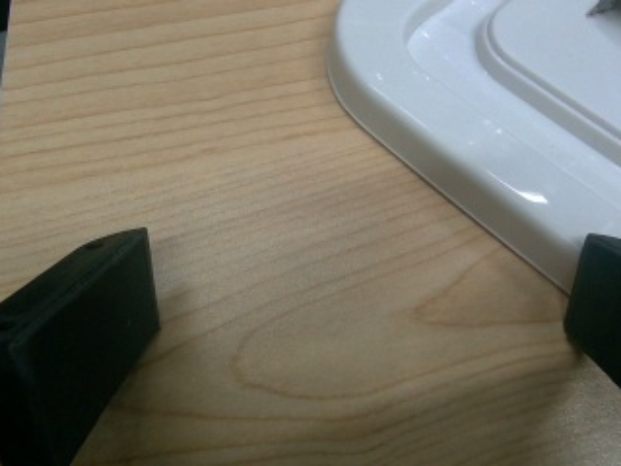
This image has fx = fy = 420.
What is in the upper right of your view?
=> It is a glossy white plastic object with a rounded corner and a raised rim, which looks like a lid or tray.
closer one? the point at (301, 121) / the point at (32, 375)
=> the point at (32, 375)
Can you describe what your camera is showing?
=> I see a light wood-grain surface with part of a glossy white plastic object with rounded corners on it, and my two black gripper fingers at the sides.
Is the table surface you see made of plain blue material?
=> No, the surface is light brown with a wood-grain pattern.
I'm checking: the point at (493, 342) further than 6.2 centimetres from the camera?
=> yep
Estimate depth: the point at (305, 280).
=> ~10.1 centimetres
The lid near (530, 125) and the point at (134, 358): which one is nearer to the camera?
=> the point at (134, 358)
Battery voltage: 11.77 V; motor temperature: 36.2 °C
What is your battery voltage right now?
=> My battery voltage is 11.77 V.
